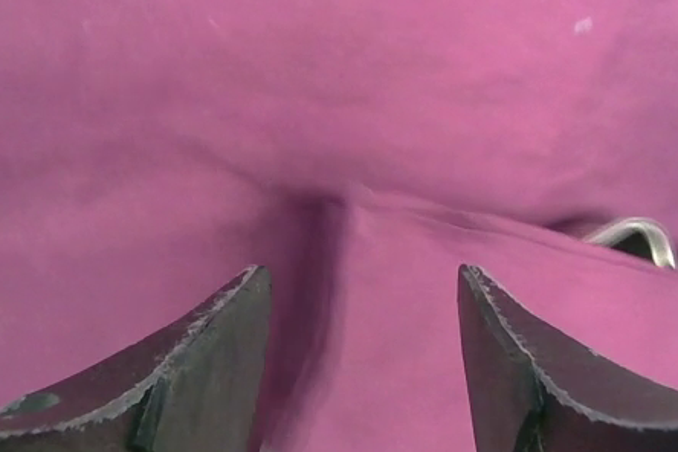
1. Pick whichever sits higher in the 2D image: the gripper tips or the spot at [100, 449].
The gripper tips
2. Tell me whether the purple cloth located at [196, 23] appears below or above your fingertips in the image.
Above
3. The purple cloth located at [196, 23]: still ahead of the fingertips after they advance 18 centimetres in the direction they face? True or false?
False
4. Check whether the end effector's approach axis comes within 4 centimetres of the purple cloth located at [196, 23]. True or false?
False
